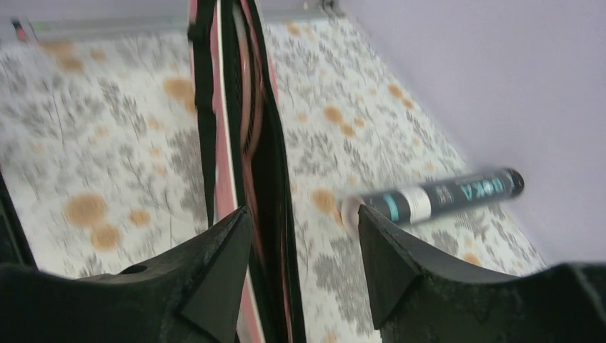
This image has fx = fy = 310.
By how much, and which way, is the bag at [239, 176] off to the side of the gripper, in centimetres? Left by 4.5 centimetres
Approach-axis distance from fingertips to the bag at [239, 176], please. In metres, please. Roughly 0.054 metres
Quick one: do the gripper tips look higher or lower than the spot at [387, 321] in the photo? Higher
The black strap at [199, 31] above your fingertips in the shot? Yes
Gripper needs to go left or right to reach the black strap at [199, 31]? Left
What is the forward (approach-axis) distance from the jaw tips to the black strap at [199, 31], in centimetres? Roughly 16.8 centimetres
